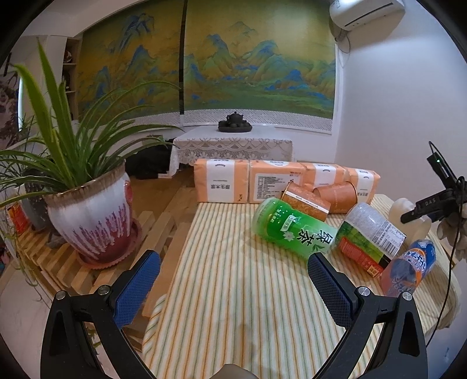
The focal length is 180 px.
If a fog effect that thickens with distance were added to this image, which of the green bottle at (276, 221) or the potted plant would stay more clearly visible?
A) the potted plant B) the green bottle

A) the potted plant

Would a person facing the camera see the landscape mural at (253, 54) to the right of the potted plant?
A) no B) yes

A) no

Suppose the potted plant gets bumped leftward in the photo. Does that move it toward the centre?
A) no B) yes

A) no

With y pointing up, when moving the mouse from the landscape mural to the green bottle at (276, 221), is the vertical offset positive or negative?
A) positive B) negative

B) negative

